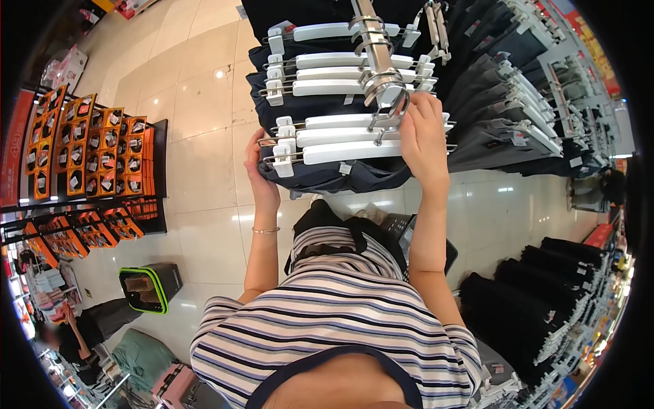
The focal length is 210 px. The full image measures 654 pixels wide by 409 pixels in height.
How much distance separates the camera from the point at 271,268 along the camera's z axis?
1.311ft

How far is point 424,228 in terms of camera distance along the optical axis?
0.308 meters

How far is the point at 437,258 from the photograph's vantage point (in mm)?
315

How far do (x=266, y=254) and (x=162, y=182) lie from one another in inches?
69.17

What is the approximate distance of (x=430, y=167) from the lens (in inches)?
9.71

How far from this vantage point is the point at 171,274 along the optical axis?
1387mm

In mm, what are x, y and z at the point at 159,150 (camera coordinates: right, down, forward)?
(-1523, -509, 1483)

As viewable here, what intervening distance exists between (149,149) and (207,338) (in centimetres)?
199.3

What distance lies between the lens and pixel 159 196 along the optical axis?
1468 mm

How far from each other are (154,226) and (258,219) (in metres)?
1.738

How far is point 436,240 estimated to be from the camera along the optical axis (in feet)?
1.002

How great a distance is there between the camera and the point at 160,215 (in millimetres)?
1449

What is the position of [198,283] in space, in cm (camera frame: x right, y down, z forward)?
(-107.4, 68.3, 151.0)

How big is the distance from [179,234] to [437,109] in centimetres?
189.9

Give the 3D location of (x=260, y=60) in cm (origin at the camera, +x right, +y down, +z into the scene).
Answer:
(-11.1, -25.8, 30.0)

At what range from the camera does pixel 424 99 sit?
237 mm
